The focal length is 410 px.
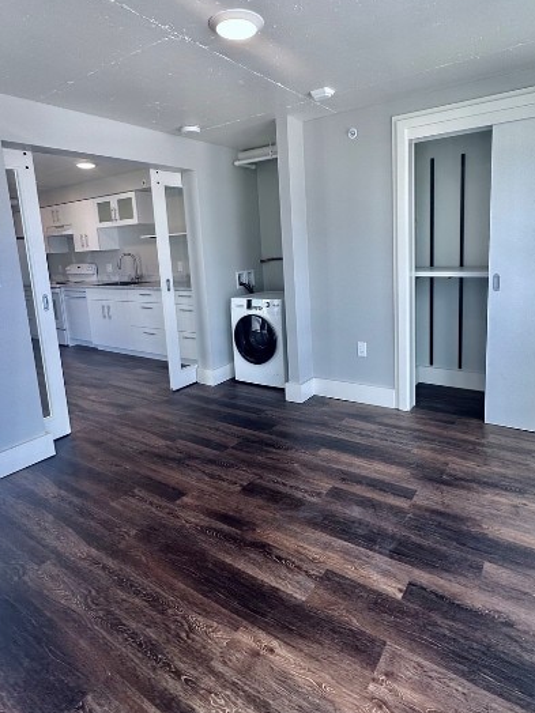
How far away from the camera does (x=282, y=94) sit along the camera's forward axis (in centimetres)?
246

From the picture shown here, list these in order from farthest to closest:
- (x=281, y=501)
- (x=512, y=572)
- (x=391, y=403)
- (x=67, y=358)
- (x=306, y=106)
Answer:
(x=67, y=358), (x=391, y=403), (x=306, y=106), (x=281, y=501), (x=512, y=572)

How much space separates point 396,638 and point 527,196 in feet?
7.99

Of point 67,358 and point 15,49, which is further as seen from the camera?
point 67,358

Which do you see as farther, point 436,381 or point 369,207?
point 436,381

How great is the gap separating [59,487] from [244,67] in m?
2.62

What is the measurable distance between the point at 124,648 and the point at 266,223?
3.84m

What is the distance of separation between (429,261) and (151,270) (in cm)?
378

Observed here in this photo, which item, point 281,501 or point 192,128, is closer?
point 281,501

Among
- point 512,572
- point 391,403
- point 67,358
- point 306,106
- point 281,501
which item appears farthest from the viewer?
point 67,358

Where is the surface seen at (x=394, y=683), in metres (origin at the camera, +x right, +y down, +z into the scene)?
(0.39, 0.98, 1.35)

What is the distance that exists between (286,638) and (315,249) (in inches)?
104

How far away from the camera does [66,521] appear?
2.26m

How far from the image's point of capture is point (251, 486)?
2.42 meters

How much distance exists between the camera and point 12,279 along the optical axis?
2603 millimetres

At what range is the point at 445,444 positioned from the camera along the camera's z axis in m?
2.68

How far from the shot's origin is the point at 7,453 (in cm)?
273

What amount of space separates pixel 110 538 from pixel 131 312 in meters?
3.46

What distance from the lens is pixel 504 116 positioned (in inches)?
91.1

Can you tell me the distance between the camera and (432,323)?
358 cm

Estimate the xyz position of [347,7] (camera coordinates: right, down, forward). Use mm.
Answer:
(332, -1437, 1493)

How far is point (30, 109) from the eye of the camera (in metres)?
2.46

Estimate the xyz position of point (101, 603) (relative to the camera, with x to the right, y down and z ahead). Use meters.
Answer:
(-0.64, 0.93, 1.74)
